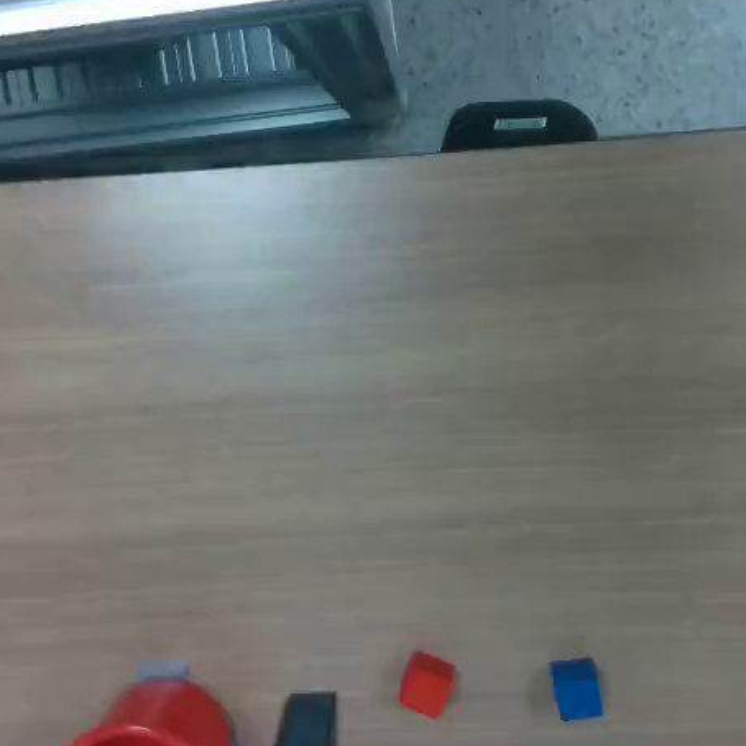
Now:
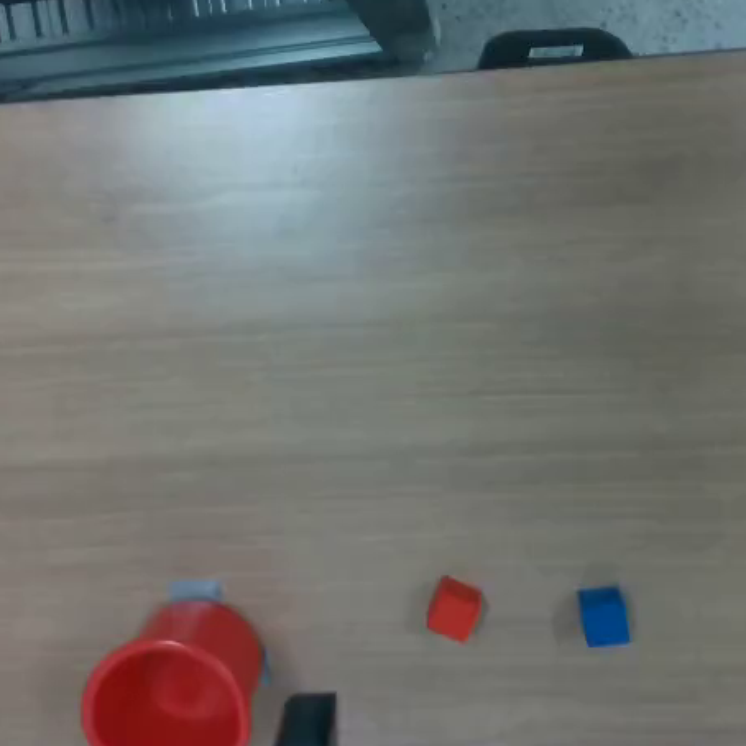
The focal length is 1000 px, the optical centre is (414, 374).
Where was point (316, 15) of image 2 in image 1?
[284, 84]
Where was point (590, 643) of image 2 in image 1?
[564, 717]
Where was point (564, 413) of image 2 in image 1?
[536, 485]
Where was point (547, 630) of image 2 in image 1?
[523, 705]
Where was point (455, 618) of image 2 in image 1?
[429, 694]
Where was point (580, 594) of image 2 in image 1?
[553, 665]
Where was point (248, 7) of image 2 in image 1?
[218, 76]
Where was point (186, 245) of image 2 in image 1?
[156, 323]
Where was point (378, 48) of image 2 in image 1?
[345, 115]
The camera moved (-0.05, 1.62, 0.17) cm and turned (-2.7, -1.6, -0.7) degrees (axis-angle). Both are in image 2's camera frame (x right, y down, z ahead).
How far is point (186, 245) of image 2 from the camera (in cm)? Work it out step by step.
In image 1: (156, 323)
Lens distortion: small
Corrected for the turn = (156, 323) rotated by (2.7, 1.6, 0.7) degrees = (186, 273)
Shift in y = 273 - 245 = 28 px
Pixels from centre = 273 - 374 = -101 px
Depth = (focal length * move down - pixels from centre * move ahead) / shift = (1000 * 1.62 - (-101) * 0.17) / 28 = (1620 - (-17.17)) / 28 = 1637.17 / 28 = 58.5 cm
